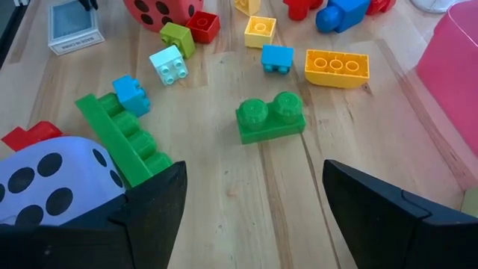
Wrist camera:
the long green brick seen at <123, 142> left/right of gripper:
left
the yellow brick seen at <337, 67> left/right of gripper:
right
the green two-stud brick seen at <270, 117> left/right of gripper:
right
Wrist camera up/down from the tool axis toward the yellow brick seen at <337, 67>:
up
the long green brick seen at <123, 142> forward separation from the gripper tips along the gripper's pointing direction:
10.7 cm
the green two-stud brick seen at <270, 117> axial distance ahead of gripper:
12.1 cm
